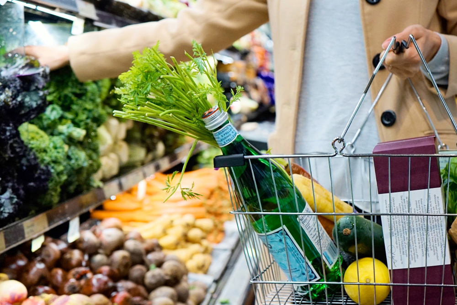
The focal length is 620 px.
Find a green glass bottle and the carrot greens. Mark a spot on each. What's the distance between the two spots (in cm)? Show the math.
Green glass bottle: pixel (278, 228), depth ≈ 76.8 cm
Carrot greens: pixel (173, 98), depth ≈ 74.6 cm
Difference across the image ≈ 20.3 cm
Depth difference = 76.8 − 74.6 = 2.2 cm
Total distance = √(difference across the image² + depth difference²) = √(20.3² + 2.2²) = 20.4 cm
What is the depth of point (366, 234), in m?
0.786
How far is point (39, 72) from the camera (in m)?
1.107
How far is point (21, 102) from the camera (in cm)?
104.1
